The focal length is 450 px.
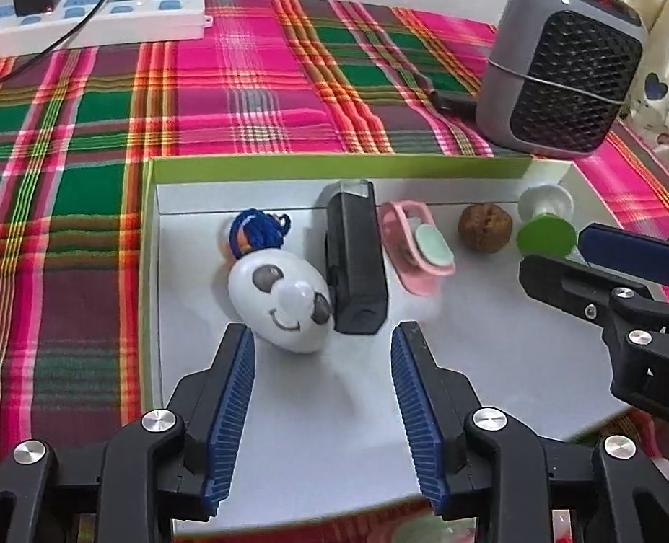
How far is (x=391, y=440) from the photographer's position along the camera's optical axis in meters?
0.157

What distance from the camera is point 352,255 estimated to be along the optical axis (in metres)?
0.172

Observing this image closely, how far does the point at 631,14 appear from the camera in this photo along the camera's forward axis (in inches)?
8.30

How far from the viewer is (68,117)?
22.7cm

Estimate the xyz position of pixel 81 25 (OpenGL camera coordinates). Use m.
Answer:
(-0.196, 0.185, -0.264)

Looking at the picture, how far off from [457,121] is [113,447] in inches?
11.89

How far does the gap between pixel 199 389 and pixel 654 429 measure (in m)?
0.217

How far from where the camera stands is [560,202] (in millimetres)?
219

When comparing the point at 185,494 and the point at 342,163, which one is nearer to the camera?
the point at 185,494

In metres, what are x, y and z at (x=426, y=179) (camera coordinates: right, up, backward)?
(0.047, 0.046, -0.220)

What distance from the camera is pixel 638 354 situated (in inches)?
3.66

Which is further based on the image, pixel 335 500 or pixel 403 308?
pixel 403 308

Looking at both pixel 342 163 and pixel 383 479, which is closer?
pixel 383 479

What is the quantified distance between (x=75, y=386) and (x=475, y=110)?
30.7 centimetres

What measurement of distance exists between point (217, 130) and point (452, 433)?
0.217 meters

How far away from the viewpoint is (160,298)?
0.170 metres

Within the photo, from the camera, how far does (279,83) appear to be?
29.0 cm

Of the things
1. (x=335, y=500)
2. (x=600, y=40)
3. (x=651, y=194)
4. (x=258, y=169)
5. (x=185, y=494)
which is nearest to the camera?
(x=185, y=494)

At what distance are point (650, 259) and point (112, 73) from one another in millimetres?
338

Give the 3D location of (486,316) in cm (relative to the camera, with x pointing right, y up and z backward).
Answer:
(7.1, -2.2, -20.0)

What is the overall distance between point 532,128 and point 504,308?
0.139 m

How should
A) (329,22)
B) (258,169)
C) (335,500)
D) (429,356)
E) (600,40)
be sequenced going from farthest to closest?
(329,22) → (600,40) → (258,169) → (335,500) → (429,356)

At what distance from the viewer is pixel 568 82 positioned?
0.792 ft
